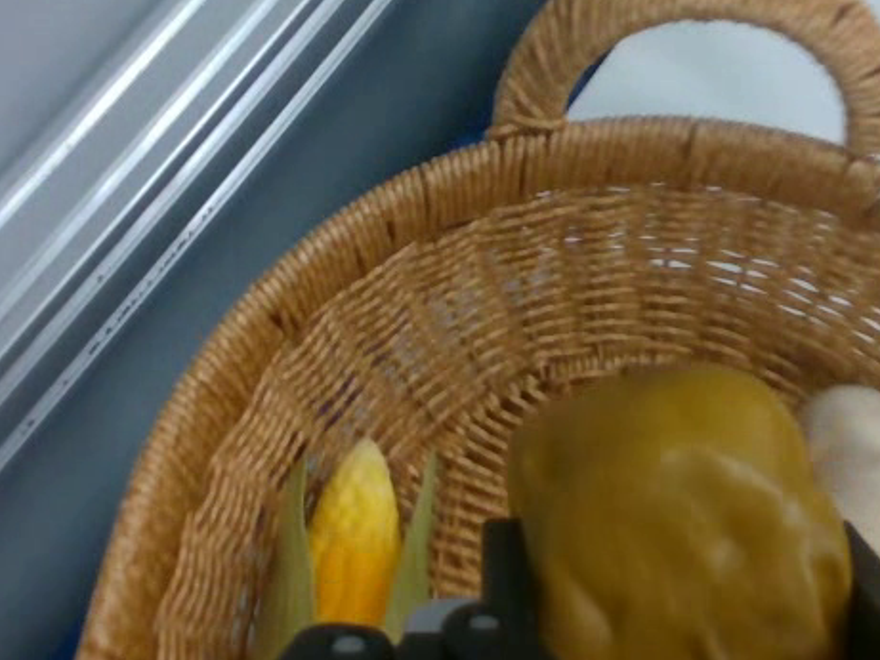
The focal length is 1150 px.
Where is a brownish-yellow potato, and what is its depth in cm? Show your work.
Pixel: (688, 552)
Opposite edges: (534, 572), (849, 554)
Size in the image = √((849 − 534)² + (572 − 554)²) = 316 px
Physical size ≈ 4.2 cm
Distance from the camera = focal length × physical size / size in the image = 1150 × 4.2 / 316 = 15.3 cm
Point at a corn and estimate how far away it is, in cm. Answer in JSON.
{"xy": [357, 531], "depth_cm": 33.7}
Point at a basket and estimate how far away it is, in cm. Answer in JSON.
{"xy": [497, 294], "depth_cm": 36.7}
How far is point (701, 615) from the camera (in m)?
0.149
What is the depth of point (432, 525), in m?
0.352
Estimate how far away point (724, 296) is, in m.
0.359
